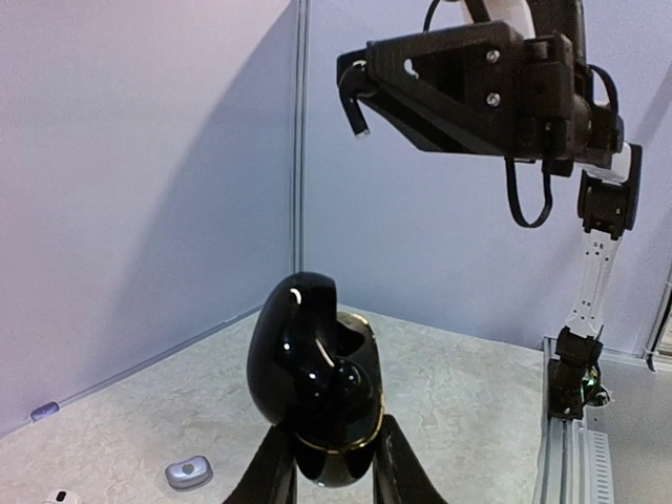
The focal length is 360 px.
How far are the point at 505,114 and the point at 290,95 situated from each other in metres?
0.91

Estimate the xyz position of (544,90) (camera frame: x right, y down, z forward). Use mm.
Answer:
(99, -73, 137)

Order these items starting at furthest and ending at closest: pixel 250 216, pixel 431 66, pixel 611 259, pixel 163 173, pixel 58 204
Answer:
pixel 250 216 > pixel 163 173 > pixel 58 204 > pixel 611 259 > pixel 431 66

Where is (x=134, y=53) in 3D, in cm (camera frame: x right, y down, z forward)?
(-36.7, -35.9, 52.6)

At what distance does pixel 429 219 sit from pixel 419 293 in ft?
0.66

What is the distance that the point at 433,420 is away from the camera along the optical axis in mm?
525

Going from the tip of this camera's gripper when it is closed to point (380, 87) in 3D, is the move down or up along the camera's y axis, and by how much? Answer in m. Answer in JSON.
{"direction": "up", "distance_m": 0.116}

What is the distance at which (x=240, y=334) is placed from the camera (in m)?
0.79

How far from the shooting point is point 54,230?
466 mm

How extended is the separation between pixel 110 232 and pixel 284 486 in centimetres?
63.7

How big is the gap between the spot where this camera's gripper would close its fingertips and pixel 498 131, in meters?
0.14

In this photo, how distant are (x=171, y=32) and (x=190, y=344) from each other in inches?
26.22

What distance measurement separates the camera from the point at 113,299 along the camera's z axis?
586 mm

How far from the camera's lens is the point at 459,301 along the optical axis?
0.88 meters

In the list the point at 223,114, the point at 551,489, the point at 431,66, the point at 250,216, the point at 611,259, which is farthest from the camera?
the point at 250,216

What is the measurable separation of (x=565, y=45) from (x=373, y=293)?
903mm

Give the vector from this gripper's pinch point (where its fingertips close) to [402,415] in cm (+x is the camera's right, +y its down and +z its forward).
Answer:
(11.4, 22.5, 44.7)

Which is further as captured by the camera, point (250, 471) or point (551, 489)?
point (551, 489)

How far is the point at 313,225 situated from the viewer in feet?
3.47

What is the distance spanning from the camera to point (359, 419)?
0.07m

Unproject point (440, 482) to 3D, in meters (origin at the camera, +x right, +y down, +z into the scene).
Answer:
(0.145, 0.319, 0.398)

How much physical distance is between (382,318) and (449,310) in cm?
18.0

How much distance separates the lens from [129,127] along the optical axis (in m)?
0.56

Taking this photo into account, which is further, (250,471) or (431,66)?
(431,66)

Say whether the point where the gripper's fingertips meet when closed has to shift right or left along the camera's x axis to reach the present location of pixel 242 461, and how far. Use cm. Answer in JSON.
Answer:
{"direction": "left", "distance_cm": 12.9}

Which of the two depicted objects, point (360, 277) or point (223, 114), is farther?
point (360, 277)

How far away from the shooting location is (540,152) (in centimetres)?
14.3
